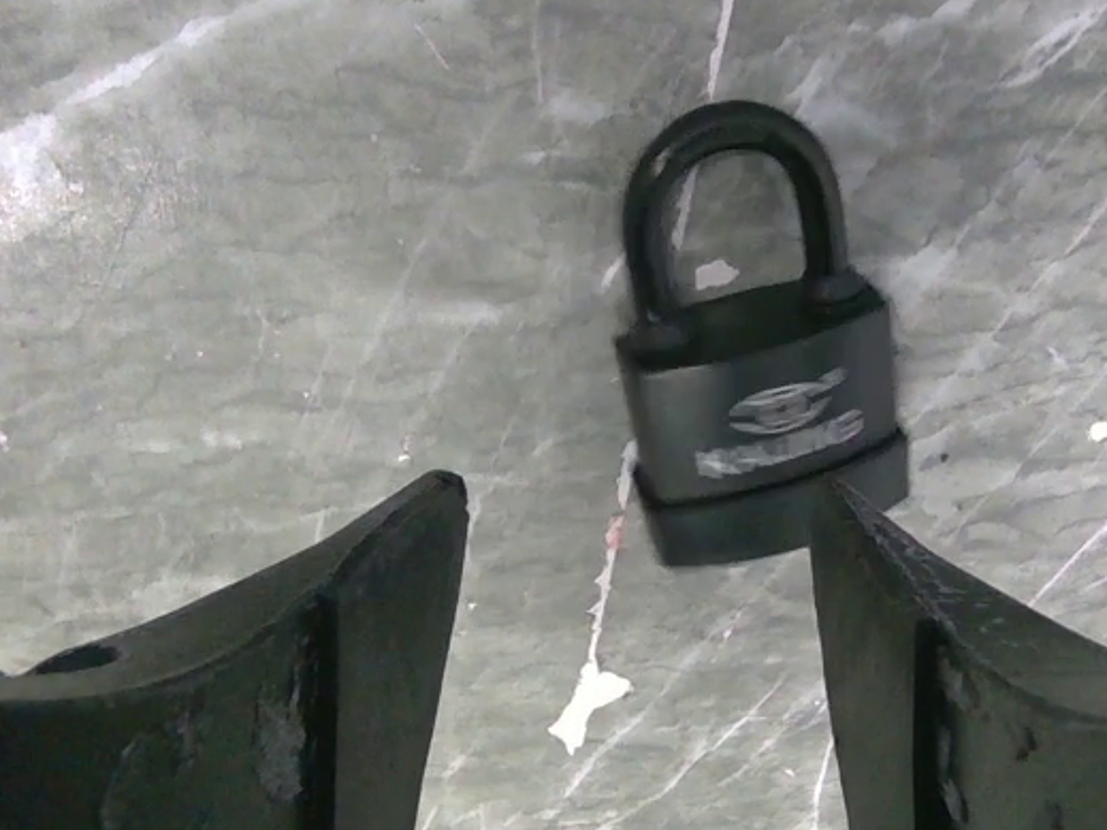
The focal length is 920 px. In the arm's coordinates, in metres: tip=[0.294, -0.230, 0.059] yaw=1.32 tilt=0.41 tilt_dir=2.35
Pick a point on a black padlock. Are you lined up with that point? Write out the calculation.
Black padlock: pixel (762, 365)
Where the gripper would land: (596, 348)
Gap right in the image ≈ 0.027 m
Gap up in the image ≈ 0.008 m
Image right, in the arm's axes = (cos(yaw), sin(yaw)) = (cos(1.32), sin(1.32)) = (0.248, 0.969)
Image up, in the arm's axes = (-sin(yaw), cos(yaw)) = (-0.969, 0.248)
Move = gap right * image right + gap up * image up = 0.027 * (0.248, 0.969) + 0.008 * (-0.969, 0.248) = (-0.001, 0.028) m
Goal = tip + move = (0.294, -0.230) + (-0.001, 0.028) = (0.293, -0.202) m
Distance to move = sqrt((-0.001)^2 + 0.028^2) = 0.028 m
Lined up (within 0.02 m)? 0.028 >= 0.02, so no
